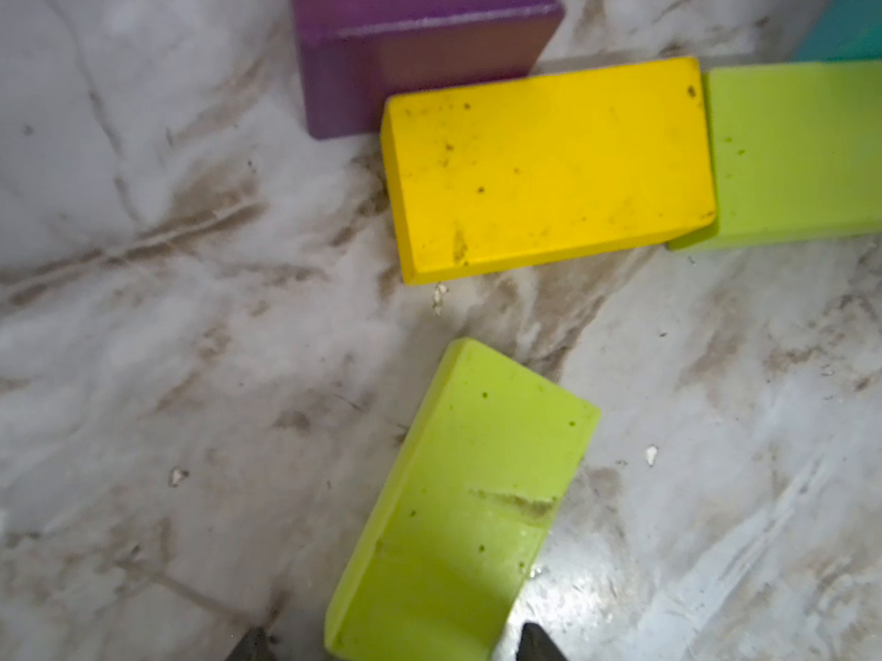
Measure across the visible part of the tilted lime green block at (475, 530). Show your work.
Actual size ≈ 3.1 cm
Opposite edges: (383, 488), (535, 558)
Size in the image = sqrt((535 - 383)^2 + (558 - 488)^2) = 167 px
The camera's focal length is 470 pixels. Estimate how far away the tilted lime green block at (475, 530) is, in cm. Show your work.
Depth = focal length * actual size / size in the image = 470 * 3.1 / 167 = 8.7 cm
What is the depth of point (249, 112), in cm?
9.3
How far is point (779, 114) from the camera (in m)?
0.089
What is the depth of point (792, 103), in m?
0.089
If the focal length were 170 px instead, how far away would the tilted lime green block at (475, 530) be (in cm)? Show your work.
Depth = focal length * actual size / size in the image = 170 * 3.1 / 167 = 3.2 cm
